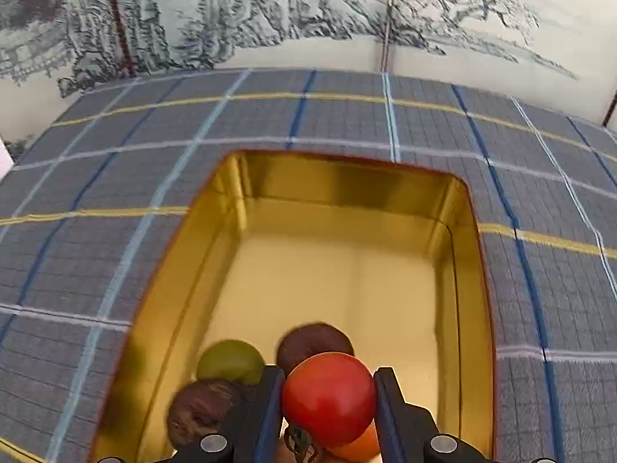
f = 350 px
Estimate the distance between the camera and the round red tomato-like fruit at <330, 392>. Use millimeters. roughly 98 millimetres
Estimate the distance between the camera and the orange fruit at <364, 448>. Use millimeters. roughly 151 millimetres
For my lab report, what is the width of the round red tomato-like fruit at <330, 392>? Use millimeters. roughly 28 millimetres
